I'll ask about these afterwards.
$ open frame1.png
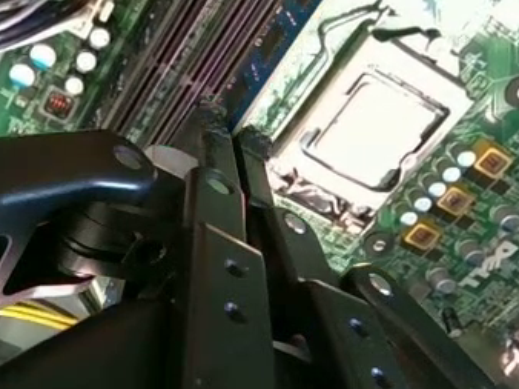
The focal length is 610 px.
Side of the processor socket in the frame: right.
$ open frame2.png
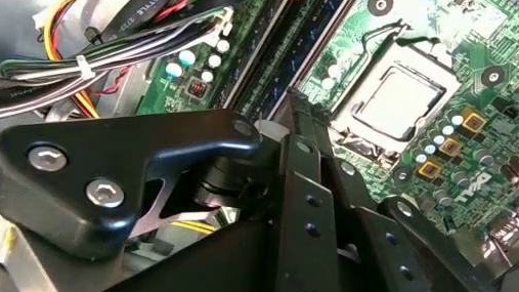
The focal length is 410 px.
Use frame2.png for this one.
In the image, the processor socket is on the right.
